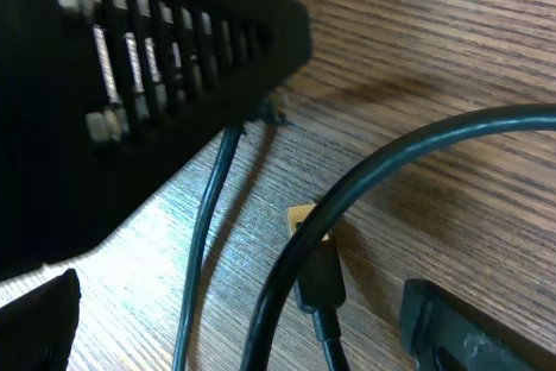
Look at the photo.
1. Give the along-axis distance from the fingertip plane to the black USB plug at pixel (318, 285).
0.016 m
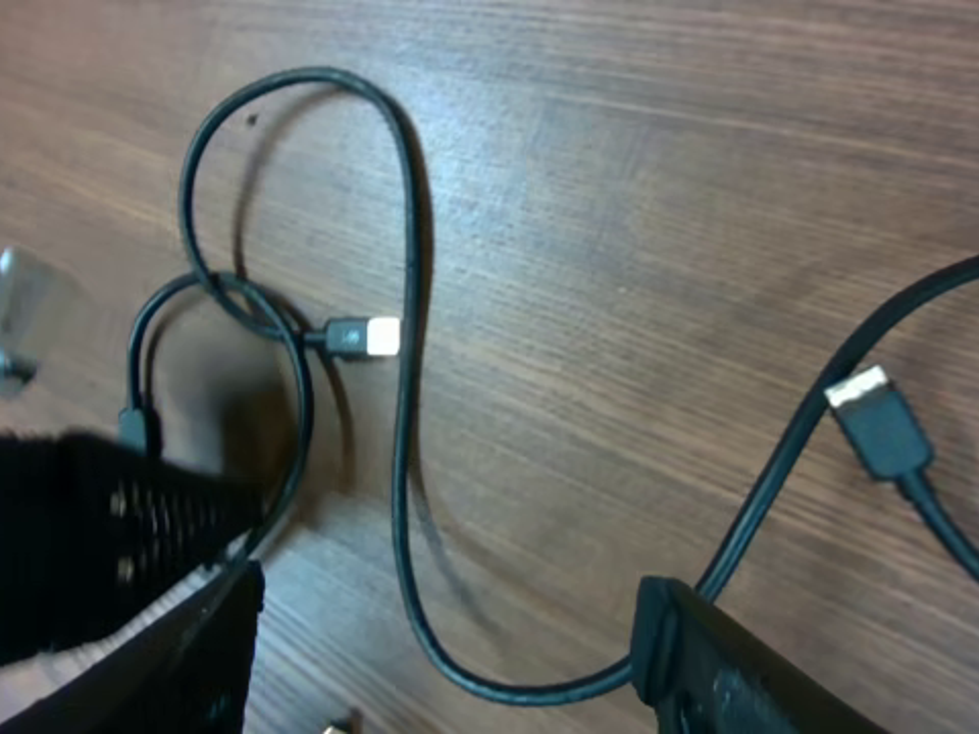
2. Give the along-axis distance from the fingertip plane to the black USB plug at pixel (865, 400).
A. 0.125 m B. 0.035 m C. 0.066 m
C.
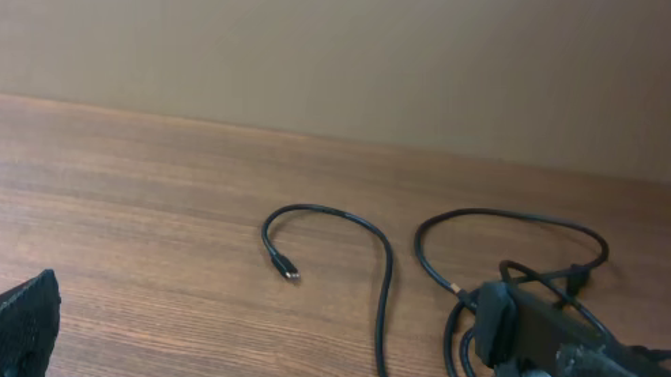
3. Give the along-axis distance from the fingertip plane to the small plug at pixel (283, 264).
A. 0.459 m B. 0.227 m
B.
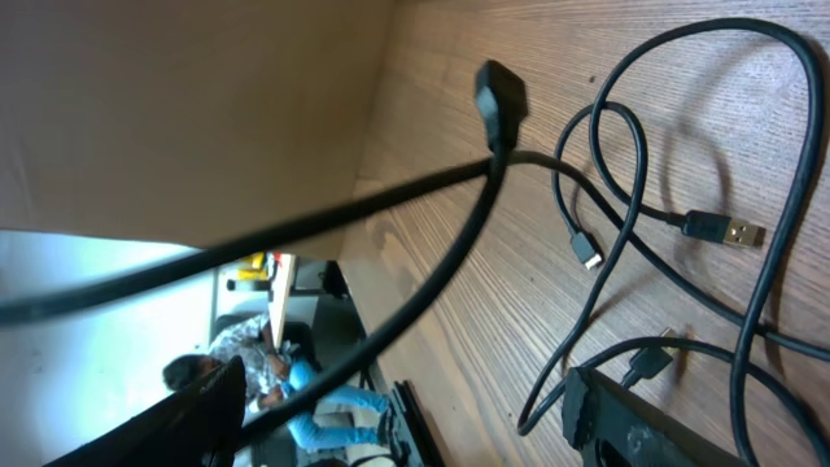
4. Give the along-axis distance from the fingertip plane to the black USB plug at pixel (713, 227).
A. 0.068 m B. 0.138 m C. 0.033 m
B.
